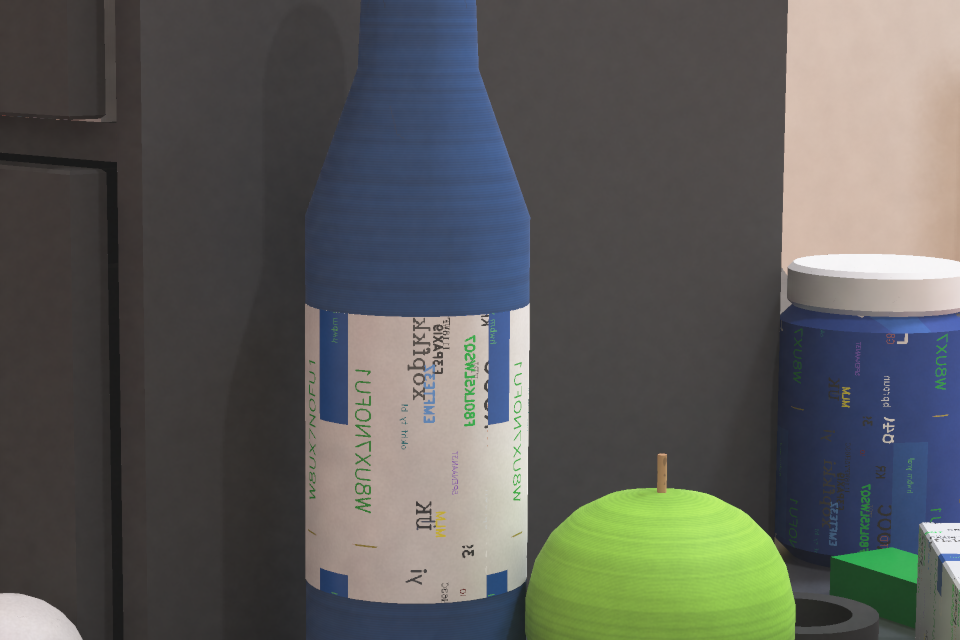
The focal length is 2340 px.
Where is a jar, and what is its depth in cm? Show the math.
Position in the image: (867, 403)
Edges: (867, 254), (867, 550)
Size in pixels = 550 − 254 = 296 px
True size ≈ 10.7 cm
Depth = focal length × true size ÷ size in pixels = 2340 × 10.7 ÷ 296 = 84.6 cm
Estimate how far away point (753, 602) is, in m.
0.596
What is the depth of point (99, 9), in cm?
60.6
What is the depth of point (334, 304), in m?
0.604
